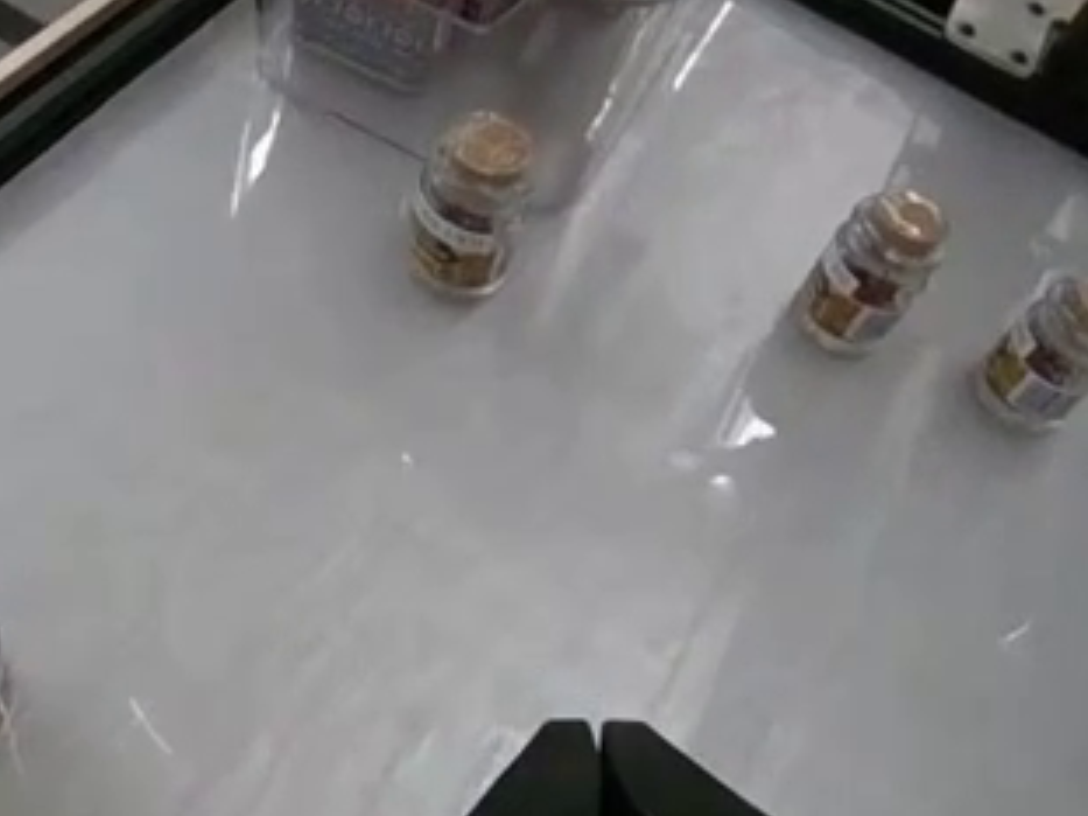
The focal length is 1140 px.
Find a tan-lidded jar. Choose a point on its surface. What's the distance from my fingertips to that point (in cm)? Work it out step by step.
Where the fingertips would meet: at (606, 779), depth ~ 11.0 cm
Tan-lidded jar: at (879, 257), depth ~ 43.3 cm
Ahead = object depth - fingertip depth = 43.3 - 11.0 = 32.3 cm
Right of the fingertips ~ 13.5 cm
Down from the fingertips ~ -14.3 cm
Total distance = sqrt(ahead**2 + right**2 + down**2) = sqrt(32.3**2 + 13.5**2 + (-14.3)**2) = 37.8 cm
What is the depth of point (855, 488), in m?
0.432
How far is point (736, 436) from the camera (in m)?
0.431
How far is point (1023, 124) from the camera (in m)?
0.585
